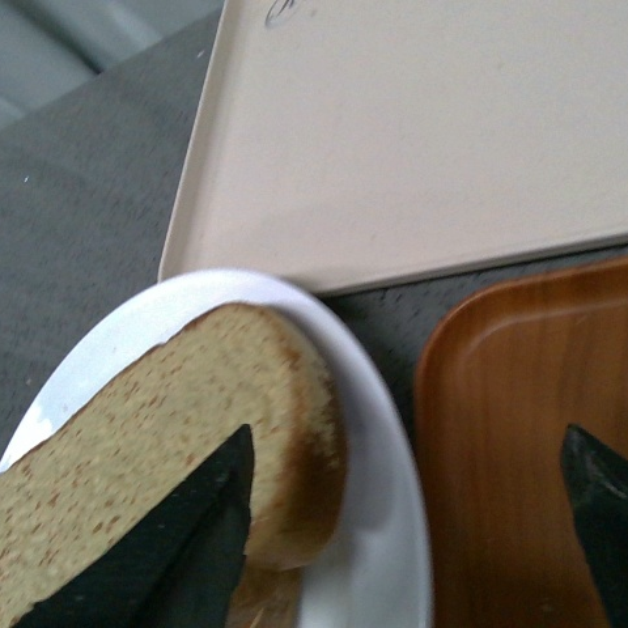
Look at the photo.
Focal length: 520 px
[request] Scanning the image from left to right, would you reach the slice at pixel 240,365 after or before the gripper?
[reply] before
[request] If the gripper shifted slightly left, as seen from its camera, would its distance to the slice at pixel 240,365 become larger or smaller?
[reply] smaller
